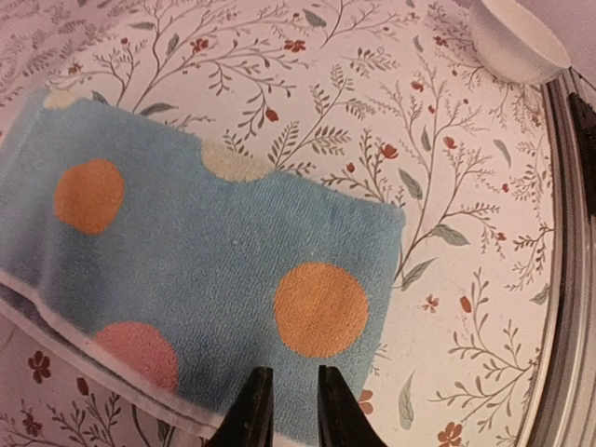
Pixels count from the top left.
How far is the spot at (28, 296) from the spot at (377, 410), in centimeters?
18.9 cm

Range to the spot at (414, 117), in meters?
0.216 m

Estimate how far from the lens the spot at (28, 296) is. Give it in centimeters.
12.0 cm

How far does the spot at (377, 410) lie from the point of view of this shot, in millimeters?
138 mm

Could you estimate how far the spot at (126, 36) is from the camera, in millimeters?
212 mm

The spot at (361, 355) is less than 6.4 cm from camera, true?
no

